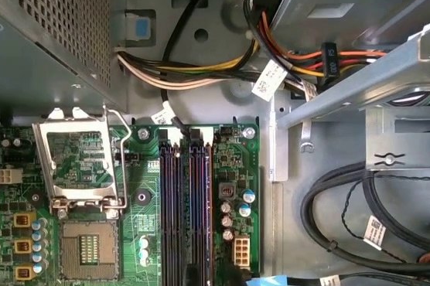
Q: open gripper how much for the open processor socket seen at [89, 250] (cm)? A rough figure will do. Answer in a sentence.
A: A grasp on the open processor socket seen at [89, 250] requires a jaw opening of about 4 cm.
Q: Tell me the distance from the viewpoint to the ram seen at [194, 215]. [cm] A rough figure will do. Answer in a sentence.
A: Along the camera's viewing axis, the ram seen at [194, 215] is 20 cm out.
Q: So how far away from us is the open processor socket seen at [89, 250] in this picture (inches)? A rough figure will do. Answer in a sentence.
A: The distance between the lens and the open processor socket seen at [89, 250] is 8 in.
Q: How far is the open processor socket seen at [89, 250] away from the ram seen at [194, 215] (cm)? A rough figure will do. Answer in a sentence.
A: Taking depth into account, the open processor socket seen at [89, 250] and the ram seen at [194, 215] are 8 cm apart.
